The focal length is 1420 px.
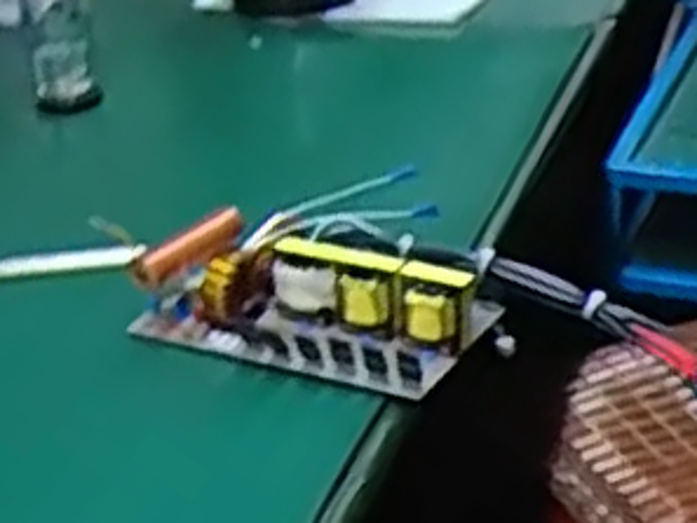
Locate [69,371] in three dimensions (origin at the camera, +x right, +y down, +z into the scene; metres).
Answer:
(-0.188, 0.074, 0.953)

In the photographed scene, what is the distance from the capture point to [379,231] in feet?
3.172

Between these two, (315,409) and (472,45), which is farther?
(472,45)

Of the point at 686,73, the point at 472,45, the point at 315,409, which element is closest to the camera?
the point at 315,409

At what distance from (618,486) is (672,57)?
2.442ft

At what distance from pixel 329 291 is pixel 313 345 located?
84 mm

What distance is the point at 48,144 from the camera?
143.2cm

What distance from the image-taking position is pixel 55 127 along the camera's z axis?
142.6 cm

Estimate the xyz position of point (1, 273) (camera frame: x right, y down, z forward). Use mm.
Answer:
(-257, 9, 1046)

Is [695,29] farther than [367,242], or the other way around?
[695,29]

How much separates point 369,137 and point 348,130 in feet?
0.088

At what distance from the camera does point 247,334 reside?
36.97 inches

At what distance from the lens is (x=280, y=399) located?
89.9cm

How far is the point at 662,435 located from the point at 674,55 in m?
0.676

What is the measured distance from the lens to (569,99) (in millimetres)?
1360

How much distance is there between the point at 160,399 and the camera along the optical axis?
3.112 feet

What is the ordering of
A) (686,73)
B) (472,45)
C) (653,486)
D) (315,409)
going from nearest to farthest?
(315,409) < (653,486) < (472,45) < (686,73)

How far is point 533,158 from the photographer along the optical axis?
1.199 m

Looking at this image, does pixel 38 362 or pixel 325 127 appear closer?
pixel 38 362

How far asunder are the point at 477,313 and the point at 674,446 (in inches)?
15.68

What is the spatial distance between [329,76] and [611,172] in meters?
0.313

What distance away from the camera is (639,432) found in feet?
4.137

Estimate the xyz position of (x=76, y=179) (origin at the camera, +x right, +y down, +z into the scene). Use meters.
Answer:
(-0.281, -0.085, 1.462)
